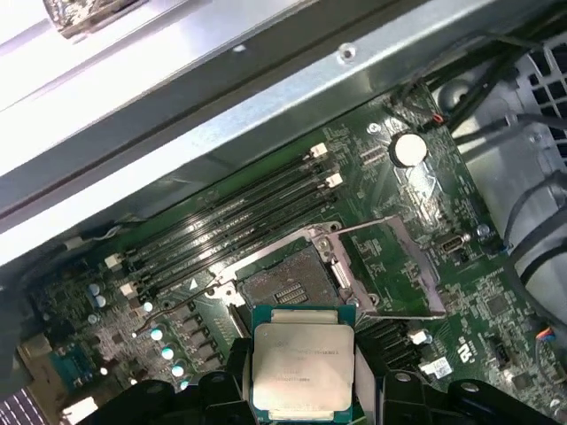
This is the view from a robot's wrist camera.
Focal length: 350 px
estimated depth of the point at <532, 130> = 24.2 cm
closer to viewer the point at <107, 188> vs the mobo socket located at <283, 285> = The point at <107, 188>
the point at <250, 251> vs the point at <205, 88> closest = The point at <205, 88>
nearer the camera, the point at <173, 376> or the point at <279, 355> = The point at <279, 355>
